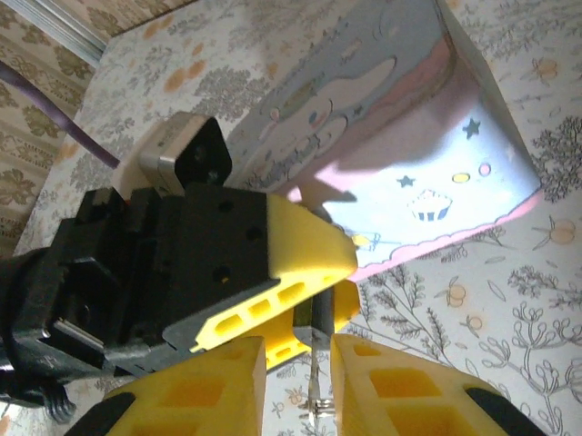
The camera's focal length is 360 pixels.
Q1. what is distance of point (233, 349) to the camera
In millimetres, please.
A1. Estimated at 82 millimetres.

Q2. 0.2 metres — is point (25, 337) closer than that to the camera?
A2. Yes

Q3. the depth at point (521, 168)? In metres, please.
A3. Roughly 0.127 metres.

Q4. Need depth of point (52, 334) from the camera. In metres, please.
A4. About 0.098 metres.

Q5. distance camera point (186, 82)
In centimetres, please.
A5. Somewhere near 48.1 centimetres.

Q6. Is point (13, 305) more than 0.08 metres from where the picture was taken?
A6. Yes

